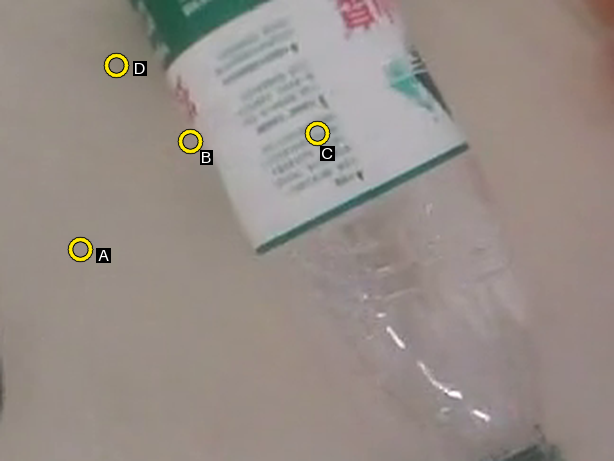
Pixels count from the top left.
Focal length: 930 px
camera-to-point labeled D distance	0.29 m
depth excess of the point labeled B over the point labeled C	0.06 m
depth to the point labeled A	0.28 m
